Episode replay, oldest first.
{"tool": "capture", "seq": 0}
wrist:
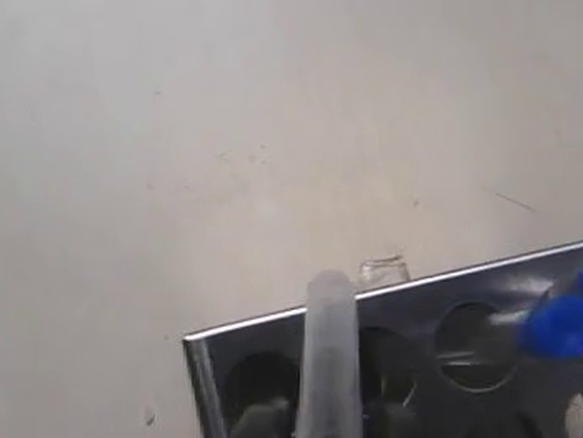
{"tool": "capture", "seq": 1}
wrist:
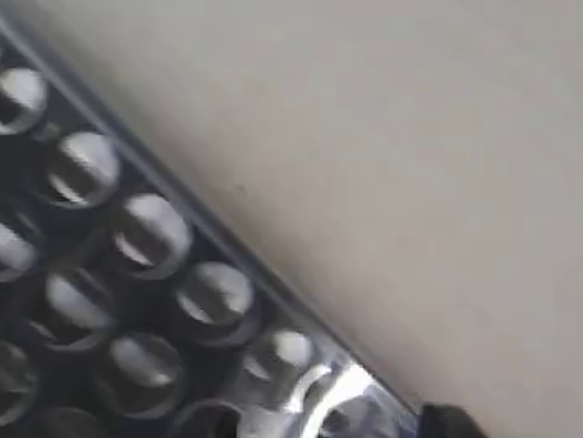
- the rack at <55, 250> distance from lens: 0.21 metres.
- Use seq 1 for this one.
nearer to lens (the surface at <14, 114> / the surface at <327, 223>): The surface at <14, 114>.
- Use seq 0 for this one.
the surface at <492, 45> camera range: 0.30 metres.
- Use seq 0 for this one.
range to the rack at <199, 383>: 0.18 metres.
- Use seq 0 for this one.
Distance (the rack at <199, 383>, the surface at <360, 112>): 0.14 metres.
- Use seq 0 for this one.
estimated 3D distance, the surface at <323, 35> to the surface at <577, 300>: 0.16 metres.
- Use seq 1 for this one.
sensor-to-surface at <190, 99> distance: 0.29 metres.
